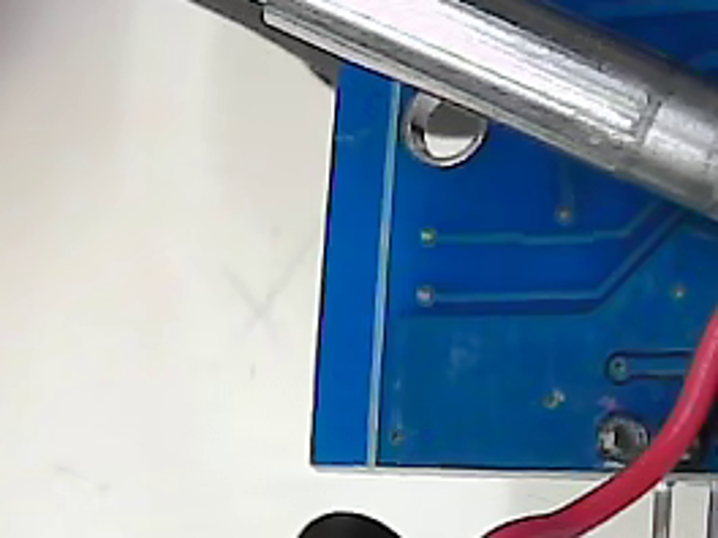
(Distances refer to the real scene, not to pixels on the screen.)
Between the spot at pixel (x=284, y=463) and the spot at pixel (x=243, y=376), what's the distance? Reply in plain English. Around 1.5 cm, point to point.
If you stretched a string from the spot at pixel (x=39, y=330) straight to the spot at pixel (x=382, y=199), how long would it be? Reply in plain English. 13.0 cm or so.
What's the additional depth of the spot at pixel (x=243, y=376) compared with the spot at pixel (x=382, y=199)? Reply in plain English. by 9.7 cm
Need the farther of the spot at pixel (x=284, y=463) and the spot at pixel (x=6, y=153) from the camera. Reply in plain English. I think the spot at pixel (x=6, y=153).
Tell me how far into the scene the spot at pixel (x=202, y=441) sits, measured from the camera. Reply in plain English. It's 26.8 cm away.
